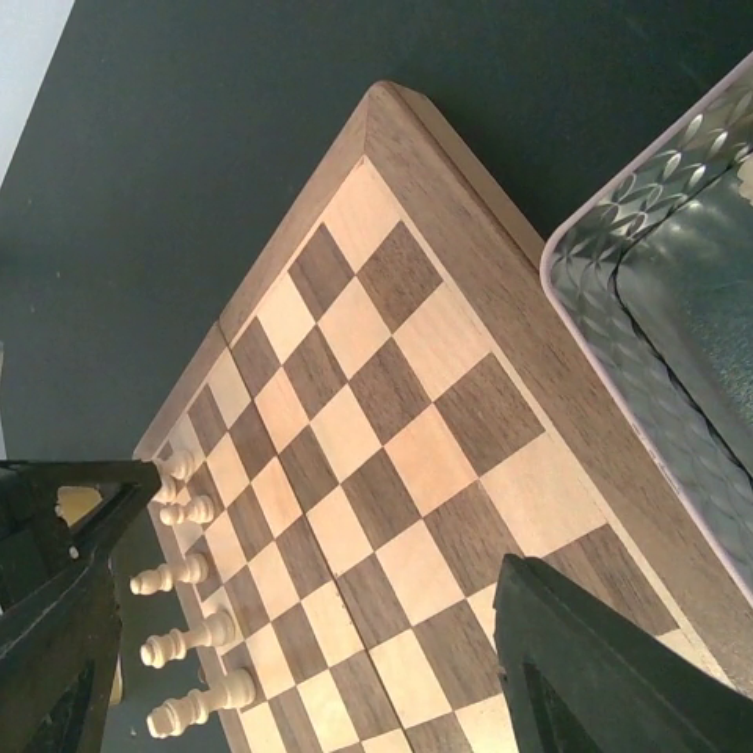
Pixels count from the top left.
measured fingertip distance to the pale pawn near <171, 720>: 236 millimeters.
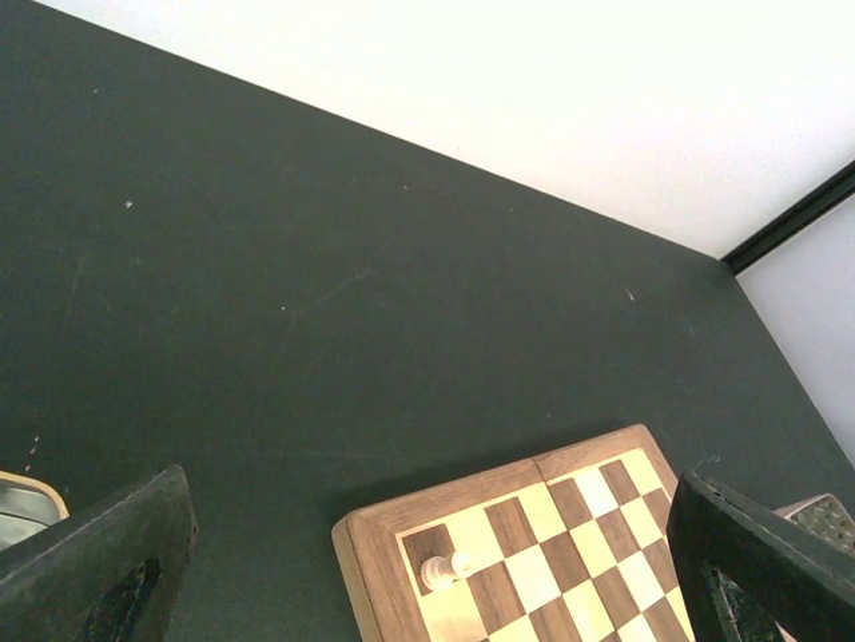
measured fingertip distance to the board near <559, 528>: 273 millimeters.
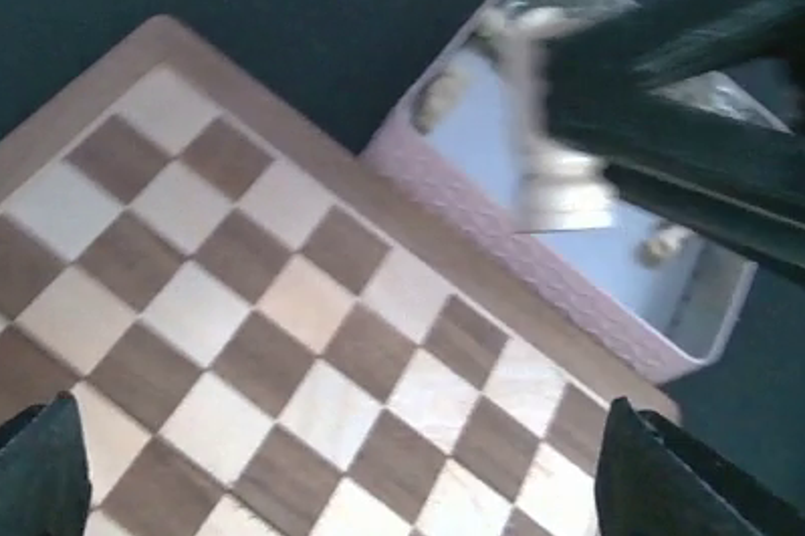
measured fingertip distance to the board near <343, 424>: 199 millimeters.
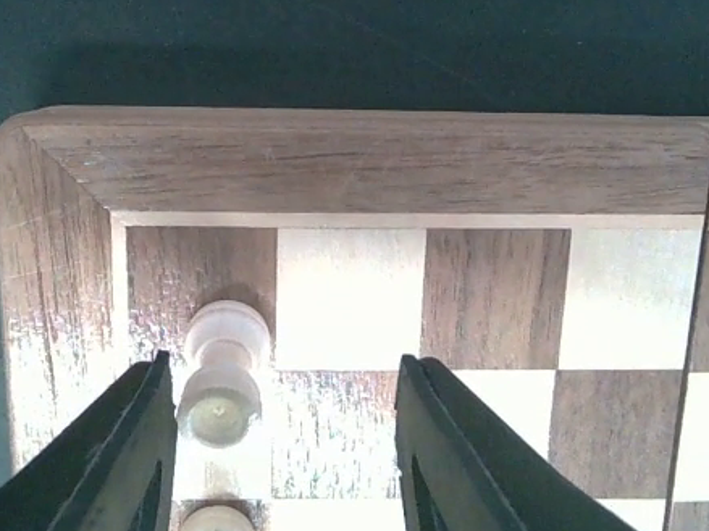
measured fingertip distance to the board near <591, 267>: 73 millimeters.
